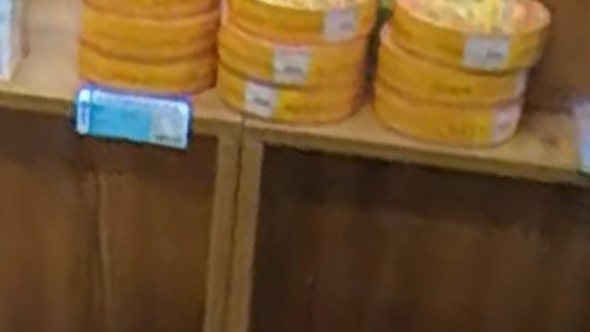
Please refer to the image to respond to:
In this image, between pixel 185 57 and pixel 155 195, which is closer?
pixel 185 57

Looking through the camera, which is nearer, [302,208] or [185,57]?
[185,57]

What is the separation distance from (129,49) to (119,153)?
8.14 inches

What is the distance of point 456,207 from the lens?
36.20 inches

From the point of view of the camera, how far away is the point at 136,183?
1.07m

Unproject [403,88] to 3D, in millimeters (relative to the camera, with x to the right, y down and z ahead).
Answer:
(77, -56, 863)

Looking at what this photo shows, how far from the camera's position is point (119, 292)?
3.730 ft

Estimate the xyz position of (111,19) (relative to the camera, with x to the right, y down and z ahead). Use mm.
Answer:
(-134, -107, 872)

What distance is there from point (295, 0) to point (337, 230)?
0.22 metres

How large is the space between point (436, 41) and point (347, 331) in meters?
0.33

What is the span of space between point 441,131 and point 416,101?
0.096 feet

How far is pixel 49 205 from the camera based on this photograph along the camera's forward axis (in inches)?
44.14

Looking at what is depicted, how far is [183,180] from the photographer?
104.4 cm

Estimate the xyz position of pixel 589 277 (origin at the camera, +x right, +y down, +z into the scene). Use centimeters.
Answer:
(22.1, 8.4, 90.4)

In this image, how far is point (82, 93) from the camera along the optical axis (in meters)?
0.87

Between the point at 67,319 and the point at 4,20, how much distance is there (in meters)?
0.39

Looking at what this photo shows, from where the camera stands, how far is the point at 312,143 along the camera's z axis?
2.868 feet

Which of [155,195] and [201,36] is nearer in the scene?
[201,36]

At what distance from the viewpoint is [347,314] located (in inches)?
41.55

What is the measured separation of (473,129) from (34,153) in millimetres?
449

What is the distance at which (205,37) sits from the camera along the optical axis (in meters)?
0.90
